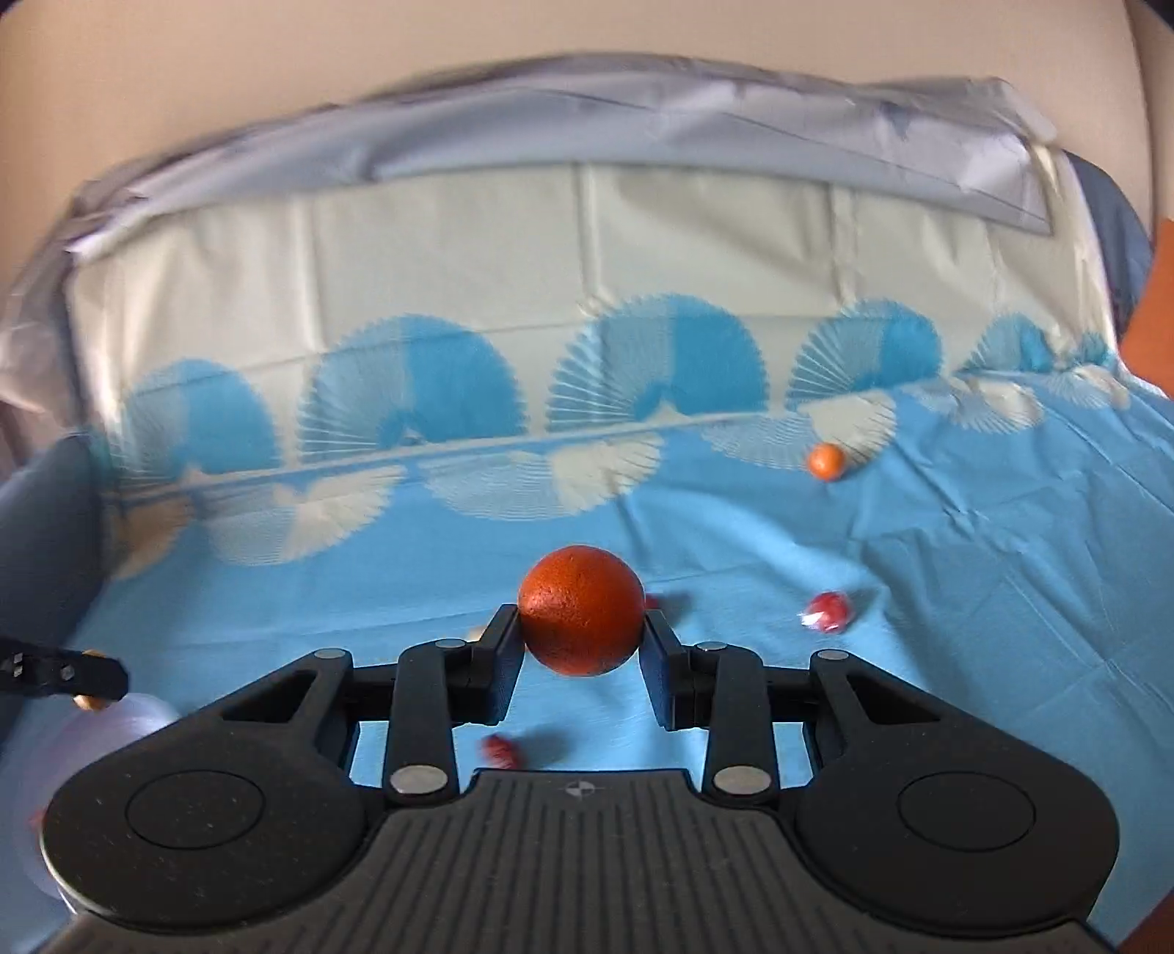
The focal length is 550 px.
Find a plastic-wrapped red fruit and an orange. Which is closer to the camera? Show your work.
Plastic-wrapped red fruit: at (829, 614), depth ≈ 34.3 cm
Orange: at (580, 601), depth ≈ 12.7 cm
Comparison: 12.7 < 34.3
Answer: orange
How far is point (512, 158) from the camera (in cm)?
50.8
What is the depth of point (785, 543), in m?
0.429
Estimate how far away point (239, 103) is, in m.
0.516
